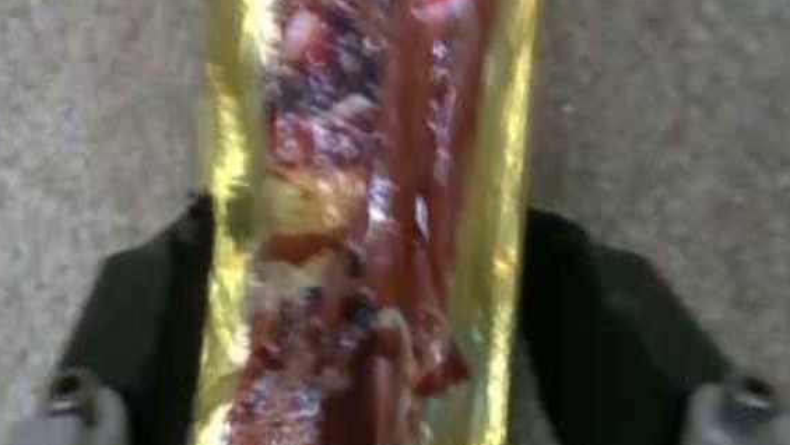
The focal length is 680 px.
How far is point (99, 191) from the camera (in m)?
0.157
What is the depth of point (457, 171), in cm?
10.8
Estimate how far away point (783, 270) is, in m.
0.123
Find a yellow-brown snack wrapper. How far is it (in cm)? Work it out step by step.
Location: (368, 213)
Edges: (213, 216), (522, 227)
Apparent size = sqrt((522 - 213)^2 + (227 - 216)^2) = 309 px
Real size: about 5.3 cm
Depth = focal length * real size / apparent size = 680 * 5.3 / 309 = 11.7 cm
